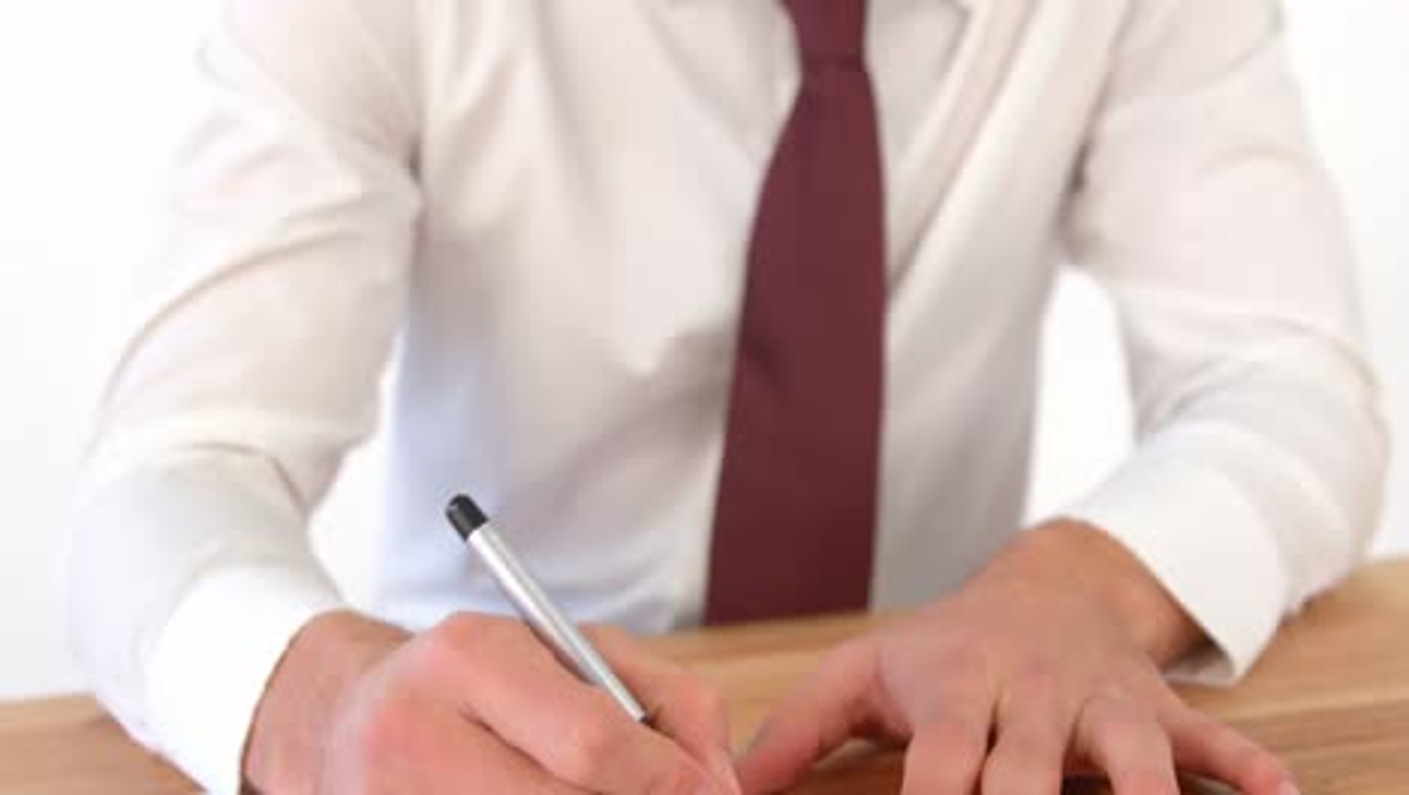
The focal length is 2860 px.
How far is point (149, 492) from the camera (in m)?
1.209
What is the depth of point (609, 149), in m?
1.433
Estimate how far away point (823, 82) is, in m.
1.399
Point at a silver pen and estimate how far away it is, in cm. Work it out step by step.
Location: (537, 603)
Endpoints: (450, 504), (639, 721)
Apparent size = √((639 - 450)² + (721 - 504)²) = 288 px
True size ≈ 10.0 cm
Depth = focal length · true size / apparent size = 2860 · 10.0 / 288 = 99.3 cm
